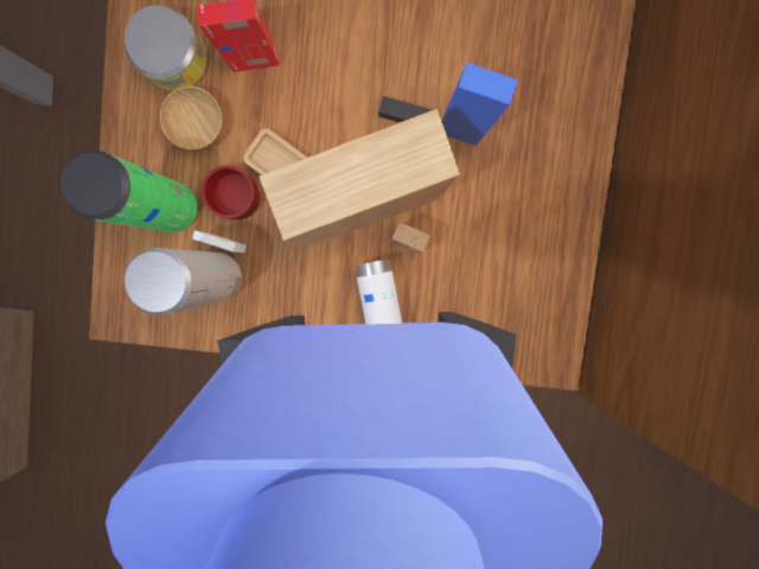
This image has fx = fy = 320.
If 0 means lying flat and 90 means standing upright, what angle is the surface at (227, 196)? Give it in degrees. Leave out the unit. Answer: 0
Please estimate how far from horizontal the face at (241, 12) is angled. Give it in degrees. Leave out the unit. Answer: 1
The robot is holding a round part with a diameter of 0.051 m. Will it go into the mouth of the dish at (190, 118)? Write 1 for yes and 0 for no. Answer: 1
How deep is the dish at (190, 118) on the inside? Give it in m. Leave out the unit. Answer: 0.018
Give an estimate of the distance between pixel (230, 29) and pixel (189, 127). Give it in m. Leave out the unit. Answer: 0.133
